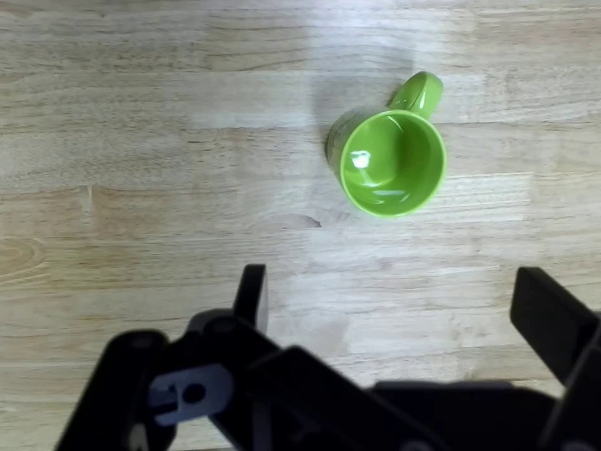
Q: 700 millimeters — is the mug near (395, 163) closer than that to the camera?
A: Yes.
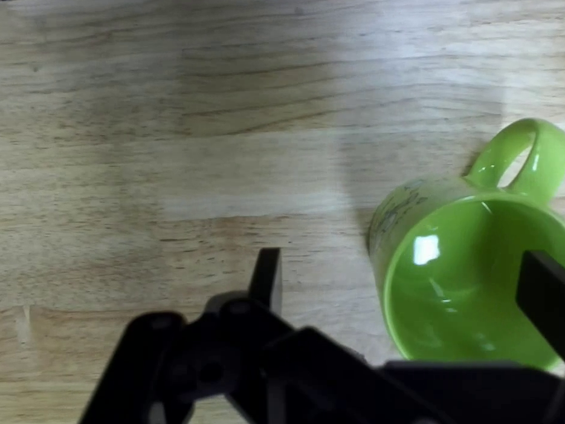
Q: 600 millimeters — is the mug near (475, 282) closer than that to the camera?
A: Yes.
